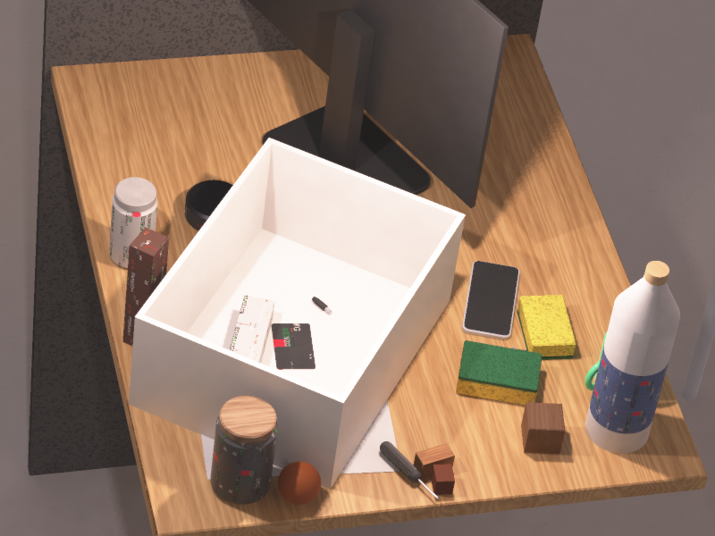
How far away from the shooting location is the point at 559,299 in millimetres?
4000

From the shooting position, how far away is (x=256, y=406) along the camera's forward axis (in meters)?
3.659

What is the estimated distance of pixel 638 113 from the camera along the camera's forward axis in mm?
5787

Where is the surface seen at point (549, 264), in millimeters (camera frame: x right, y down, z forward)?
(275, -4, 4093)

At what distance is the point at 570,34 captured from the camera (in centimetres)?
594.0

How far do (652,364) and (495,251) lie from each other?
1.451 ft

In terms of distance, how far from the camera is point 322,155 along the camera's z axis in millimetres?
4184

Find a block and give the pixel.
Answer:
(433,458)

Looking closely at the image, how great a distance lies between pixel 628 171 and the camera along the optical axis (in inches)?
222.76

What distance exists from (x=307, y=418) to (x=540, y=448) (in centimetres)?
34.7

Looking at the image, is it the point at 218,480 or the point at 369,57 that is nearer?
the point at 218,480

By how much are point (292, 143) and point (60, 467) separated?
1.006 m

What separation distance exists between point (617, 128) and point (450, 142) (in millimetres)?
1848

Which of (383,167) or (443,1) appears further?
(383,167)

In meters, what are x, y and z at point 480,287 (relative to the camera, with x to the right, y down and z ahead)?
(0.174, 0.027, 4.035)

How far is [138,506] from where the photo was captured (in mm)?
4921

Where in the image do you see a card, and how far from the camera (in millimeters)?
(293,346), 3922 millimeters

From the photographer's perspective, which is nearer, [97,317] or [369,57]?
[369,57]

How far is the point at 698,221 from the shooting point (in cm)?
557.9
